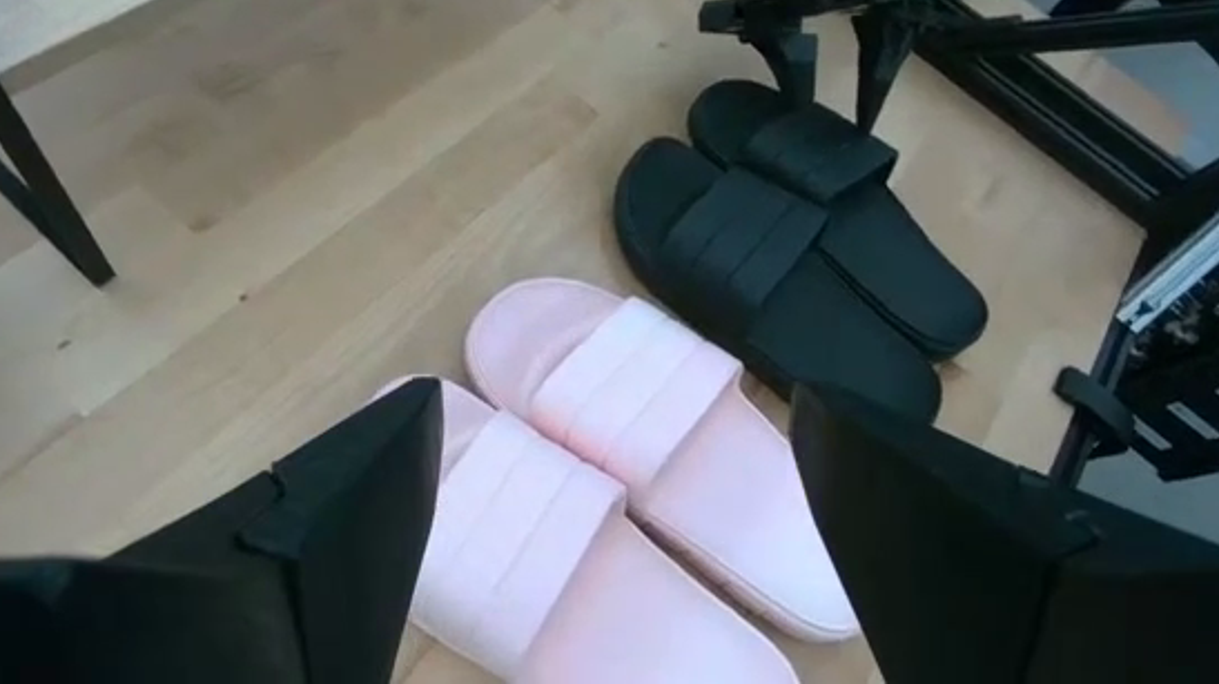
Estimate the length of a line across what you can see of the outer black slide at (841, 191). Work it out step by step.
Physical size ≈ 23.6 cm
Endpoints: (723, 82), (984, 322)
Size in pixels = √((984 - 723)² + (322 - 82)²) = 355 px
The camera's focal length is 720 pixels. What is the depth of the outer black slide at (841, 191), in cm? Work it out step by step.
Distance from the camera = focal length × physical size / size in pixels = 720 × 23.6 / 355 = 47.9 cm
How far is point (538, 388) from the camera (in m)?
0.370
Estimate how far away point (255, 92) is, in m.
0.445
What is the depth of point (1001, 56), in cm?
61.7
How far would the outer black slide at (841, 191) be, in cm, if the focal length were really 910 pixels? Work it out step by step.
Distance from the camera = focal length × physical size / size in pixels = 910 × 23.6 / 355 = 60.5 cm
